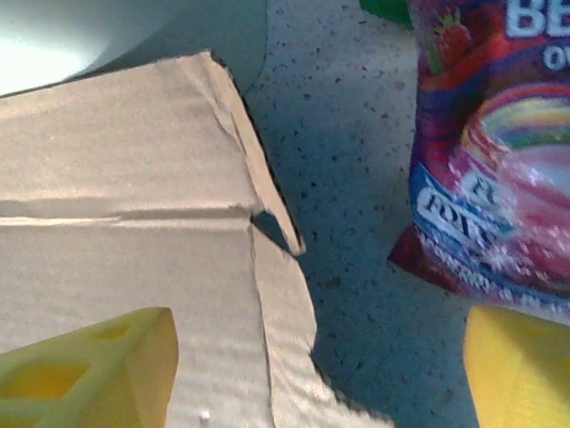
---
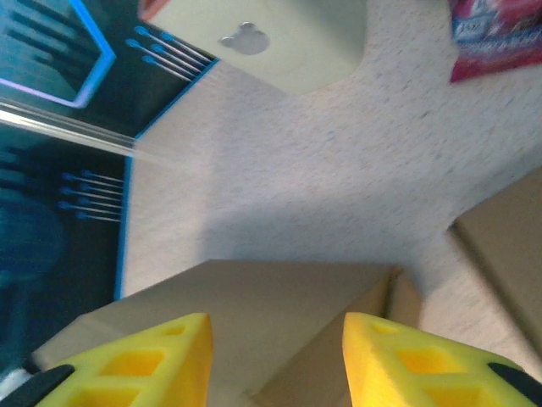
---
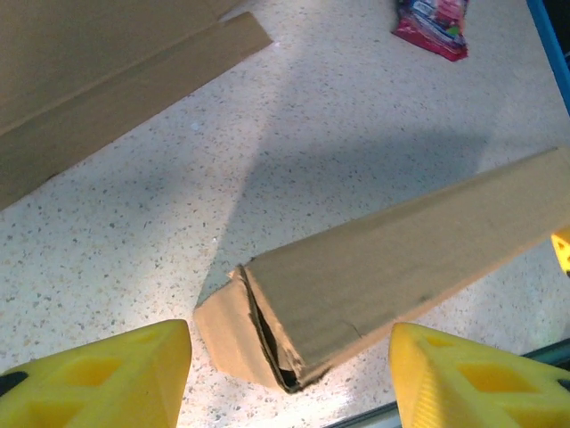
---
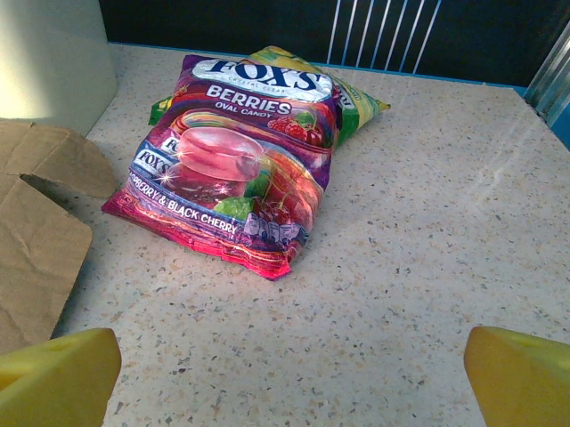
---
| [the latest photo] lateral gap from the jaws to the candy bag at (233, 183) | Left by 3.0 centimetres |
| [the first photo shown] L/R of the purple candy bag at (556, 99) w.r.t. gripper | Right |
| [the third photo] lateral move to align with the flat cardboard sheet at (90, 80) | Left by 17.5 centimetres |
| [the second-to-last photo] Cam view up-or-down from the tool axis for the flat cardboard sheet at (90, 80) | Up |
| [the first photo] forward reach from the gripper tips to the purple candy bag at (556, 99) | 3.9 centimetres |
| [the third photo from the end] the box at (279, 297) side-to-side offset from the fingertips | Right by 0.4 centimetres |
